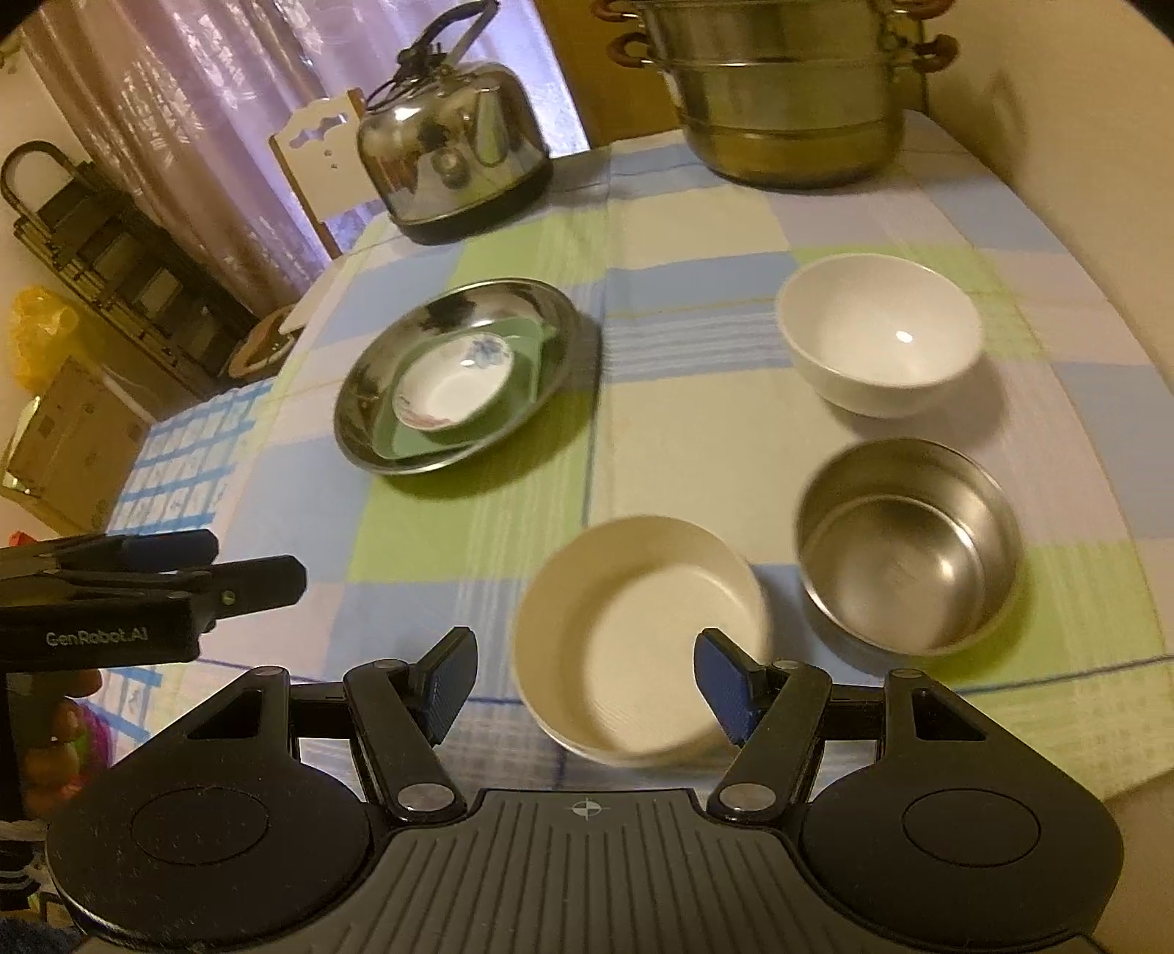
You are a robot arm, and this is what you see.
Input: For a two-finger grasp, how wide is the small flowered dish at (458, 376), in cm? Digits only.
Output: 10.4
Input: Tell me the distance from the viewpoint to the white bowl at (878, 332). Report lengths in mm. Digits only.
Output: 298
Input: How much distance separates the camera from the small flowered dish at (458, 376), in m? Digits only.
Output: 0.435
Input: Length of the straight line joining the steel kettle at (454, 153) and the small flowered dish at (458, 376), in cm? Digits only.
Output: 29.7
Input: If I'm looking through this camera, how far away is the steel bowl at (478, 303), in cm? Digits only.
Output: 45.7
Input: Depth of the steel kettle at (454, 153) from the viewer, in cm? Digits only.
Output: 50.8
